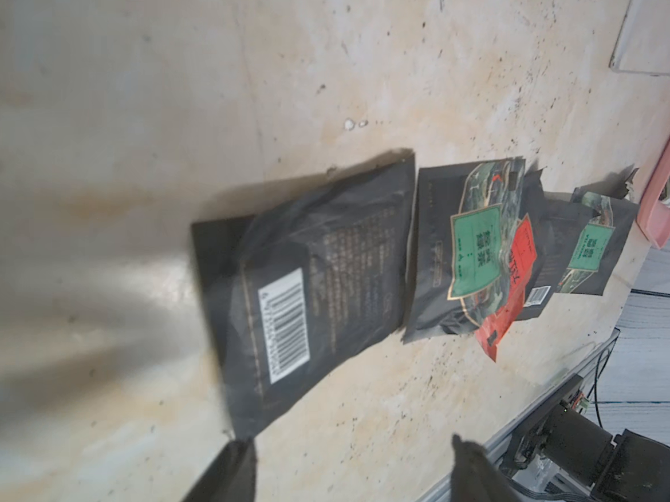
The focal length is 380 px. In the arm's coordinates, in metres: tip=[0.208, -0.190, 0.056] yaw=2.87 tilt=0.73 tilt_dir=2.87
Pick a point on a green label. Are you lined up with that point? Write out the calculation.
Green label: pixel (477, 232)
Where the gripper would land if lowered straight down: (254, 358)
Gap right in the image ~ 0.118 m
Gap up in the image ~ 0.005 m
Image right, in the arm's axes = (cos(yaw), sin(yaw)) = (cos(2.87), sin(2.87)) = (-0.963, 0.268)
Image up, in the arm's axes = (-sin(yaw), cos(yaw)) = (-0.268, -0.963)
Move = gap right * image right + gap up * image up = 0.118 * (-0.963, 0.268) + 0.005 * (-0.268, -0.963) = (-0.115, 0.027) m
New position = tip + move = (0.208, -0.190) + (-0.115, 0.027) = (0.093, -0.163) m
Distance to move = sqrt((-0.115)**2 + 0.027**2) = 0.118 m
Lined up (within 0.02 m)? 0.118 >= 0.02, so no
